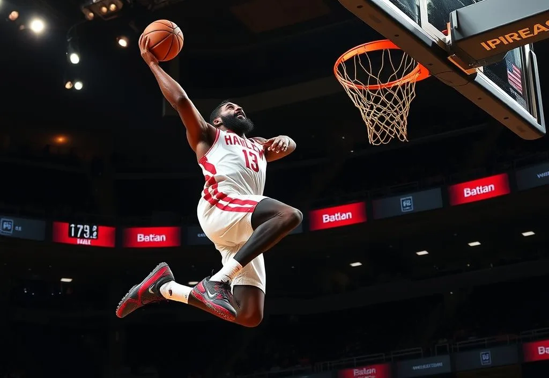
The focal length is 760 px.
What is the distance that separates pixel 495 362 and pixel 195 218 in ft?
30.1

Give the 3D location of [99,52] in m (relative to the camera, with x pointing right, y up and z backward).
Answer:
(-4.66, 3.64, -20.38)

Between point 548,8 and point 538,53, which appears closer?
point 548,8

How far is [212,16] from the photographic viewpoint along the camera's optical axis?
20.0 metres

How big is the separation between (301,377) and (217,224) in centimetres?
1411

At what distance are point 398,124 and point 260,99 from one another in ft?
13.6

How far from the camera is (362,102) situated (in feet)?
36.0

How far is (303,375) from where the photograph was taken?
62.0 feet

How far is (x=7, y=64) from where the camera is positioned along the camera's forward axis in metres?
19.9

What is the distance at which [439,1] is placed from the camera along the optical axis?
212 inches

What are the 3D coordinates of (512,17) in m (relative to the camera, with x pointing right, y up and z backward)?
(1.52, 1.09, -4.88)

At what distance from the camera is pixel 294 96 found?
21.7 m

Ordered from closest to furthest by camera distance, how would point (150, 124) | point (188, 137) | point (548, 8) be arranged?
point (548, 8), point (188, 137), point (150, 124)

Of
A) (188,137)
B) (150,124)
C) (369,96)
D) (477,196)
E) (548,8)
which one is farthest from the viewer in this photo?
(150,124)

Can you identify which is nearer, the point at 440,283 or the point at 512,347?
the point at 512,347

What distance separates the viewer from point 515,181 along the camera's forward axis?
18234mm

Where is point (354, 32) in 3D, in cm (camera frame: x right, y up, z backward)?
(214, 417, -2039)

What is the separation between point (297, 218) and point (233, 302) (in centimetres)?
69

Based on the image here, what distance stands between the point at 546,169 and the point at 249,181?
544 inches

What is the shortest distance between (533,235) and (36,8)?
14.6m

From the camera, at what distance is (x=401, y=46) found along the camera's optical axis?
16.4 ft

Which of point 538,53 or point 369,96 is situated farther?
point 538,53

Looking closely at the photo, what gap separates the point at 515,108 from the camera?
5.65 metres
